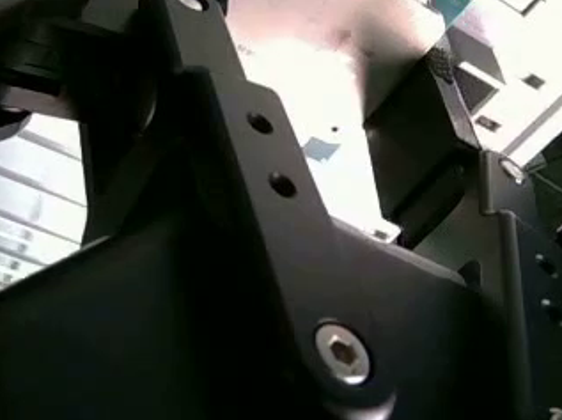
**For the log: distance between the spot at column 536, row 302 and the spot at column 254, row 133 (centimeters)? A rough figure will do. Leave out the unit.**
4

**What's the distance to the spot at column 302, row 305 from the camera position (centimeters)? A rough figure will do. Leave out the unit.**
7

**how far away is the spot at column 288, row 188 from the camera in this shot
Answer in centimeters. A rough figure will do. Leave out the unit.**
9

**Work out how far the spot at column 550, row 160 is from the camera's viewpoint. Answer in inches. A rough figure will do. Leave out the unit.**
60

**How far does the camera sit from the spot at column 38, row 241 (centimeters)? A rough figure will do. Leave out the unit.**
52

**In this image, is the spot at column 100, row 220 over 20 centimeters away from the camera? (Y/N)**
N

